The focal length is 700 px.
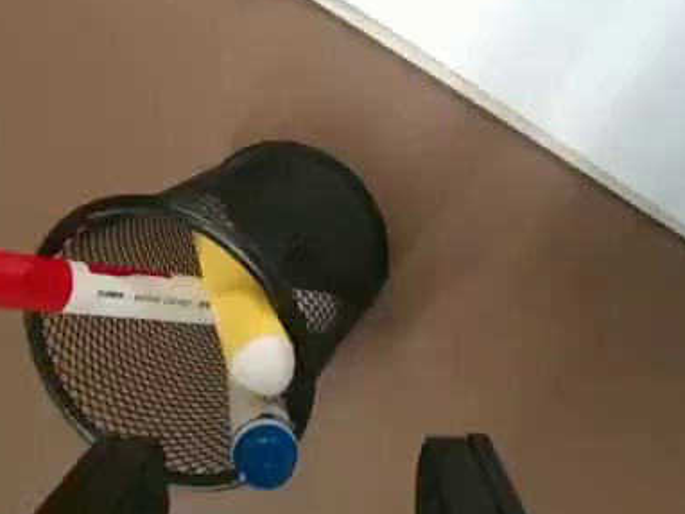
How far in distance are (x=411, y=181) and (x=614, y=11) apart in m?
0.086

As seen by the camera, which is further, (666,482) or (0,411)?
(0,411)

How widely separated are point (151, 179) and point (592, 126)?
0.565 feet

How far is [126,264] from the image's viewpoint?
0.210m

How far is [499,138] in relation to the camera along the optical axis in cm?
23.7

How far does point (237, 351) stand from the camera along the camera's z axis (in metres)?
0.162

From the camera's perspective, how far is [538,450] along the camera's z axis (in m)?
0.273

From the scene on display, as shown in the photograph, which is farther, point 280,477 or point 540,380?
point 540,380

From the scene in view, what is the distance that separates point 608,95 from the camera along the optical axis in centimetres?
22.0

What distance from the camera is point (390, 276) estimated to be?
0.267 metres

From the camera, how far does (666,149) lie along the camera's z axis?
0.220 metres

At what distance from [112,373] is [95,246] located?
0.047m

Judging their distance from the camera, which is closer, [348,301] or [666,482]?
[348,301]

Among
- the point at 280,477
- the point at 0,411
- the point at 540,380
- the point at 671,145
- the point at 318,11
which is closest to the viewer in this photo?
the point at 280,477

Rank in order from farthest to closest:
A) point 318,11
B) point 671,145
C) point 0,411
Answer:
point 0,411
point 318,11
point 671,145

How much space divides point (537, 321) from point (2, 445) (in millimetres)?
288

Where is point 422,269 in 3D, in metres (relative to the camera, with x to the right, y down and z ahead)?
(0.030, 0.005, 0.263)

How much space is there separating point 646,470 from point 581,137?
0.130m

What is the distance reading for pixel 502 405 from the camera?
0.890 feet

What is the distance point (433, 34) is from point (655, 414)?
0.158 metres

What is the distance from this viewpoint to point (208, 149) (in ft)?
0.896

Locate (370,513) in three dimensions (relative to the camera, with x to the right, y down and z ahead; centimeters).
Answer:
(1.2, 11.3, 30.9)

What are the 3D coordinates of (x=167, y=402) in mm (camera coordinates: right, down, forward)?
(-57, 47, 226)
